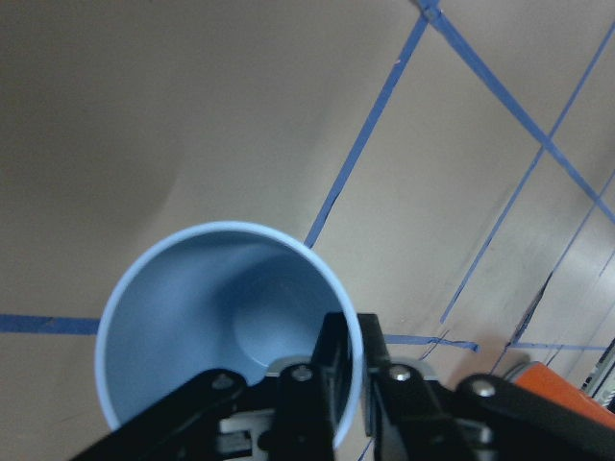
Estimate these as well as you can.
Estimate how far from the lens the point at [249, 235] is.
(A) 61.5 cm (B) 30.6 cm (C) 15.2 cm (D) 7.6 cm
(C) 15.2 cm
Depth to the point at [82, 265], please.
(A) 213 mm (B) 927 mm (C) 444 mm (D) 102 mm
(A) 213 mm
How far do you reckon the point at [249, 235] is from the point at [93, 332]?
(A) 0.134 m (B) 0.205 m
(A) 0.134 m
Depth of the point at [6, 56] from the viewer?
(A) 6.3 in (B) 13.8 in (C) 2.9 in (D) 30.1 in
(A) 6.3 in
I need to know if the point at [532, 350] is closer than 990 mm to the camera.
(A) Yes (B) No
(A) Yes
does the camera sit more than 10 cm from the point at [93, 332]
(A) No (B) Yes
(B) Yes
